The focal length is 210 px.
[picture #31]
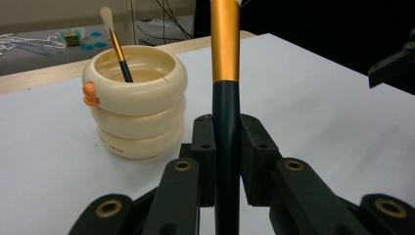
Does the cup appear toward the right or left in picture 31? left
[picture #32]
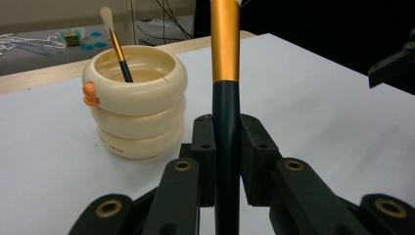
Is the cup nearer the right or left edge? left
